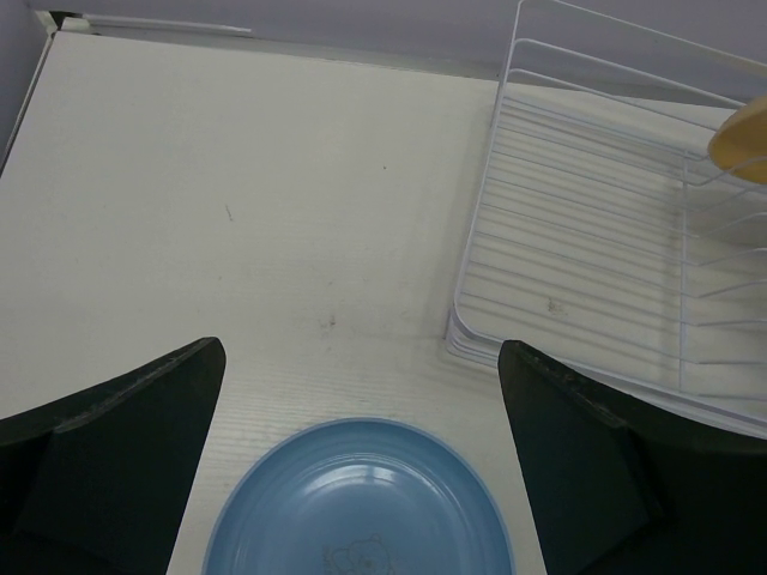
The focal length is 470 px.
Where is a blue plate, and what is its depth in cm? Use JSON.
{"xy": [360, 503], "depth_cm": 32.4}
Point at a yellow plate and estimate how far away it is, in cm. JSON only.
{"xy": [743, 134], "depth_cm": 35.9}
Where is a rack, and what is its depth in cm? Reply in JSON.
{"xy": [589, 240], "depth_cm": 43.5}
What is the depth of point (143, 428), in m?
0.10
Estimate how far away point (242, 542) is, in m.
0.30
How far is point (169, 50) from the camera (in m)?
0.47
